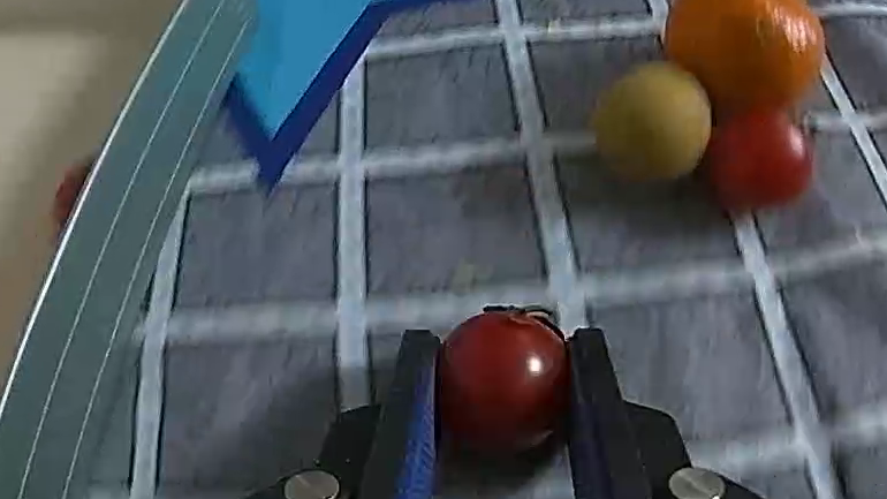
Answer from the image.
(1) Suppose a camera move to centre the tangerine near (743,31) is too large. Which side of centre will the tangerine near (743,31) end up on, right or left?
Solution: left
(2) Which of the red tomato near (756,161) or the tangerine near (743,31) survives longer if the picture is cropped downward from its top?
Solution: the red tomato
